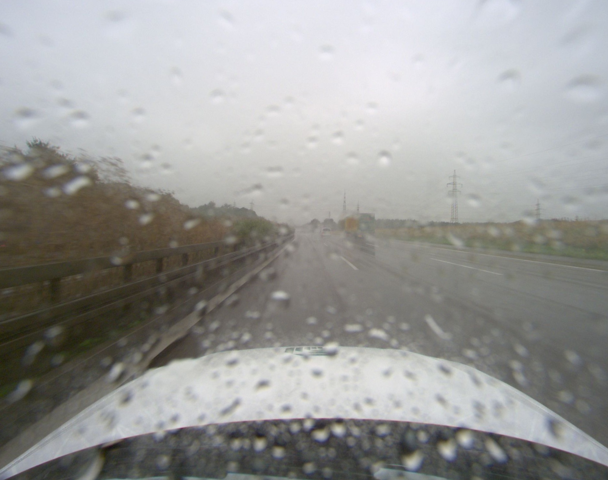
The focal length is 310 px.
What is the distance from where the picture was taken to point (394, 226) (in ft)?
147

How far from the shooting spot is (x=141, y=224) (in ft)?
18.5

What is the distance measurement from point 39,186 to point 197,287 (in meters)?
4.29

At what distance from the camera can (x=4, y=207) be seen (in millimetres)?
3397

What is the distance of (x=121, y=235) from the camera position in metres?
5.02

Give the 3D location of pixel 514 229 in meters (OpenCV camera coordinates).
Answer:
(19.32, -0.96, 28.75)

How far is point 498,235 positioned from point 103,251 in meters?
31.6

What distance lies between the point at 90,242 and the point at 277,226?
20.1 meters

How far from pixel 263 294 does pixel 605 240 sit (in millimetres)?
21931

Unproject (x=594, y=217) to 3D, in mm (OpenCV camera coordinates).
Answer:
(21217, -1649, 22759)

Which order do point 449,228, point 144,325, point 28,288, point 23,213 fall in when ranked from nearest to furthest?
point 23,213, point 28,288, point 144,325, point 449,228

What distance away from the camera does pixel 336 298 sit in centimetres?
686

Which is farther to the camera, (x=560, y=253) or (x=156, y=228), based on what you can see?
(x=560, y=253)

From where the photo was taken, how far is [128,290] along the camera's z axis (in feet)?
15.3

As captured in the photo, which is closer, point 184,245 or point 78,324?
point 78,324

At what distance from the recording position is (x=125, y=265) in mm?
5249

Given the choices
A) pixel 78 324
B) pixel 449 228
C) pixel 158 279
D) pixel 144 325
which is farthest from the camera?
pixel 449 228

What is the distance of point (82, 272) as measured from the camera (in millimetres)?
4142

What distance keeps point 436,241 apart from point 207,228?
3031 cm

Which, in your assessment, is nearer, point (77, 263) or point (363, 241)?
point (77, 263)

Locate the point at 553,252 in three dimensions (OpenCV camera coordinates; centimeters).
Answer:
(1432, 72, 1802)

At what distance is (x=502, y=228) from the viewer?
30.2 m

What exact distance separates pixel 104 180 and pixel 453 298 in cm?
718
